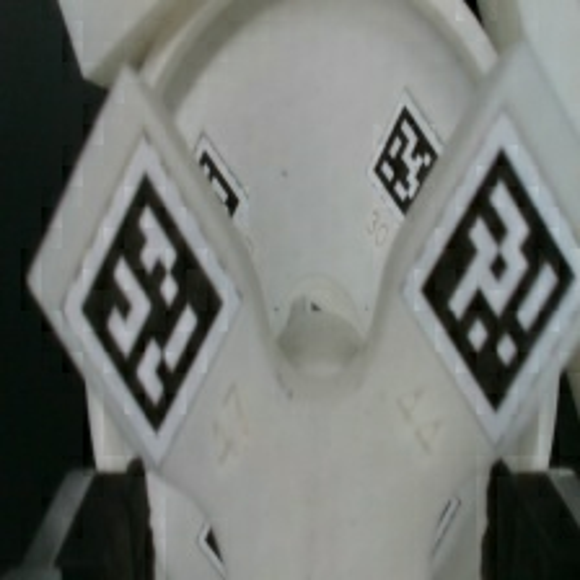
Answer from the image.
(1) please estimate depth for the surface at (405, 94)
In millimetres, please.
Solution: 182
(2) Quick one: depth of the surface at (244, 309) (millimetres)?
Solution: 79
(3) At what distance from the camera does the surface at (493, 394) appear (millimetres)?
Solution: 79
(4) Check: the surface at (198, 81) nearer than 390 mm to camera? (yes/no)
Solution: yes
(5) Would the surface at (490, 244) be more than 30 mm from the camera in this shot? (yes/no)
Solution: yes
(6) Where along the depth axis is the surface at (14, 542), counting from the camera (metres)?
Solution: 0.210
